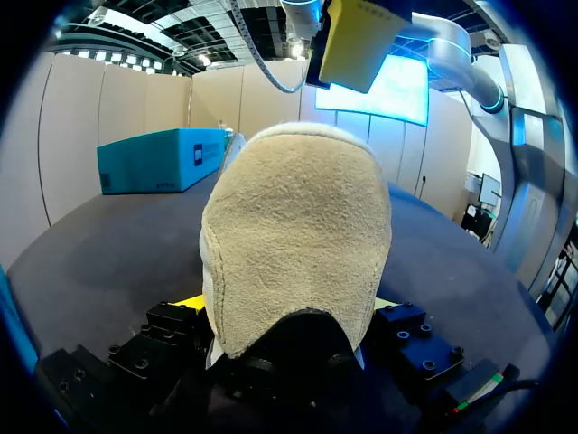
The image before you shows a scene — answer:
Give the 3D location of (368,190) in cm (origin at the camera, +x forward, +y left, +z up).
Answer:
(6.2, -2.8, 1.1)

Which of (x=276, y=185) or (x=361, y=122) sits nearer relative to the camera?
(x=276, y=185)

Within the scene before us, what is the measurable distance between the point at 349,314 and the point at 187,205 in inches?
12.66

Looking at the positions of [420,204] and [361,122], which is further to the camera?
[361,122]

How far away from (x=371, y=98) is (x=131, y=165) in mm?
1755

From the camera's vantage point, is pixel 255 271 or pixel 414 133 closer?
pixel 255 271

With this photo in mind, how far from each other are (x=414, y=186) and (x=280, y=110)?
6.446ft

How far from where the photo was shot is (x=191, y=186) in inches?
16.24

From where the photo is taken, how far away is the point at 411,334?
6.2cm

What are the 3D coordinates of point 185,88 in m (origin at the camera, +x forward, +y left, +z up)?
(2.001, 1.497, 1.959)

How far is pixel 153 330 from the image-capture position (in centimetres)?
6.1

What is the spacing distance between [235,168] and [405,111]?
1800 mm

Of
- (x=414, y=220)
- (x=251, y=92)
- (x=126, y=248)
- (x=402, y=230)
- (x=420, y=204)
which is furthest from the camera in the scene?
(x=251, y=92)

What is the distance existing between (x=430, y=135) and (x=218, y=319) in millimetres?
2738

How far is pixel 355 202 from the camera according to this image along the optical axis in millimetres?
62

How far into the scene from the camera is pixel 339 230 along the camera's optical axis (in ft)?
0.205

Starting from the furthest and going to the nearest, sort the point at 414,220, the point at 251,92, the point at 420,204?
1. the point at 251,92
2. the point at 420,204
3. the point at 414,220

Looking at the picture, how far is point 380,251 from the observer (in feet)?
0.223

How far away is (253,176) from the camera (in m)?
0.060

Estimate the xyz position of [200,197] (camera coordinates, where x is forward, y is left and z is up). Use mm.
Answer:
(347, 172, 47)

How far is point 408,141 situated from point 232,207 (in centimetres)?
256.2

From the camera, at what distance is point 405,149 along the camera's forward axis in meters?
1.927

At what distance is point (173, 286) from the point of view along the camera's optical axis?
0.464 feet
